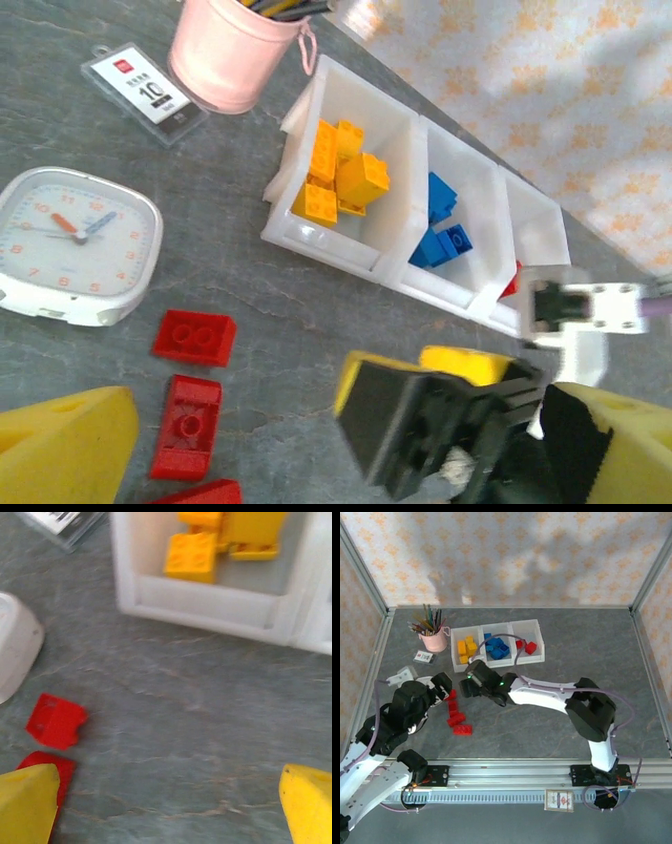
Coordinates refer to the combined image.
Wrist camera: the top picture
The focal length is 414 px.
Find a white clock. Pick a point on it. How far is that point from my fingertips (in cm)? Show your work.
Where the fingertips would meet: at (336, 405), depth ≈ 9.4 cm
White clock: at (73, 247), depth ≈ 25.2 cm
Forward = object depth - fingertip depth = 25.2 - 9.4 = 15.8 cm
Right of the fingertips ≈ -15.9 cm
Down from the fingertips ≈ -3.8 cm
Straight-line distance = √(forward² + right² + down²) = √(15.8² + (-15.9)² + (-3.8)²) = 22.7 cm
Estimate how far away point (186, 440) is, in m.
0.259
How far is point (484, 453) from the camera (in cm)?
16.9
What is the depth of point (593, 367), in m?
0.187
